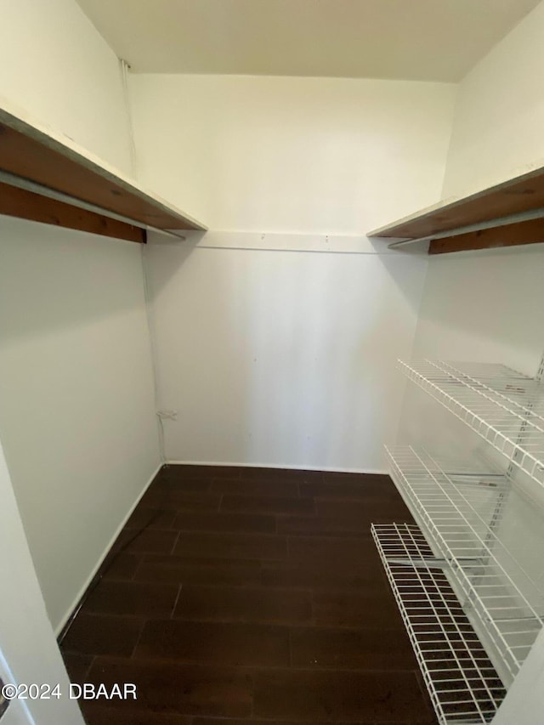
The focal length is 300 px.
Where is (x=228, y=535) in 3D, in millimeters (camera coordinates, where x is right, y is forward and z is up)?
(-254, 1729, -1006)

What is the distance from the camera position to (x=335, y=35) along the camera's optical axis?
51.9 inches

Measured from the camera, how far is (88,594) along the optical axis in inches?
55.0

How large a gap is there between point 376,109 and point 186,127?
107cm

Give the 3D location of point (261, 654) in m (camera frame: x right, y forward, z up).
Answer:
(-0.04, 1.21, -1.18)

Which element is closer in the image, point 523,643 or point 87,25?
point 523,643

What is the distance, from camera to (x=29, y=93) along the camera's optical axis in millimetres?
1024

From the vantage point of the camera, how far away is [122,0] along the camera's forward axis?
1182 millimetres

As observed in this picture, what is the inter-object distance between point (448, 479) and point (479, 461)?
0.20 metres

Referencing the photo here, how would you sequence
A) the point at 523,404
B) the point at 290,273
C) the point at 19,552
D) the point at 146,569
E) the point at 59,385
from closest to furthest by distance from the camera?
the point at 19,552 < the point at 523,404 < the point at 59,385 < the point at 146,569 < the point at 290,273

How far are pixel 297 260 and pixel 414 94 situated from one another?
1.06 m

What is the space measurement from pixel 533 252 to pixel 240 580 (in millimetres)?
1921

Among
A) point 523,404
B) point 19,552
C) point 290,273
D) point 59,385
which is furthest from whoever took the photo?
point 290,273

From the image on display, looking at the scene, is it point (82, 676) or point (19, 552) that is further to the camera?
point (82, 676)

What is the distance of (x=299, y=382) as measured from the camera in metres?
2.12

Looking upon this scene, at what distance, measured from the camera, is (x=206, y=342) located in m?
2.05

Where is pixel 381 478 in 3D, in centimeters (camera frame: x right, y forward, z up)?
(82, 224, -87)

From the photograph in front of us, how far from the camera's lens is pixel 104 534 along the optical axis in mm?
1581

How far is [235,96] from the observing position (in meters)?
1.65

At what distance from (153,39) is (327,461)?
103 inches

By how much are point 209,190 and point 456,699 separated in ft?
8.56

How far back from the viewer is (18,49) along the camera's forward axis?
982mm

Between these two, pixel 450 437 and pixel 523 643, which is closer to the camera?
pixel 523 643
